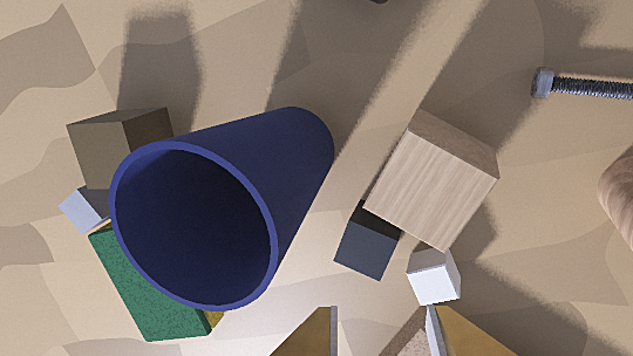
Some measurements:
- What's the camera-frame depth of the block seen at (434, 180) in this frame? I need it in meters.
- 0.197 meters
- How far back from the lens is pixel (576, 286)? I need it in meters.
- 0.241 meters
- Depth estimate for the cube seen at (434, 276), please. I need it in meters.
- 0.241 meters
